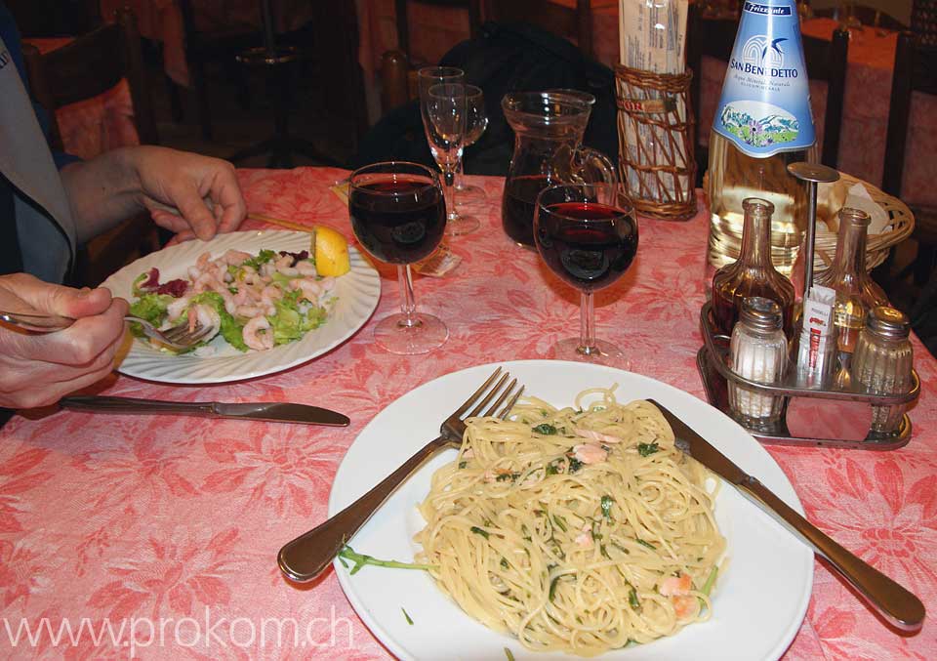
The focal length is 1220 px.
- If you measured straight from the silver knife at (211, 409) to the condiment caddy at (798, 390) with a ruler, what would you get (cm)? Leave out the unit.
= 38.9
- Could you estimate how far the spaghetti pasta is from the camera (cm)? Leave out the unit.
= 71.5
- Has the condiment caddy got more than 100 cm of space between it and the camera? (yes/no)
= no
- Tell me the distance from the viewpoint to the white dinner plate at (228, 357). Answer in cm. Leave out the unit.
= 88.8
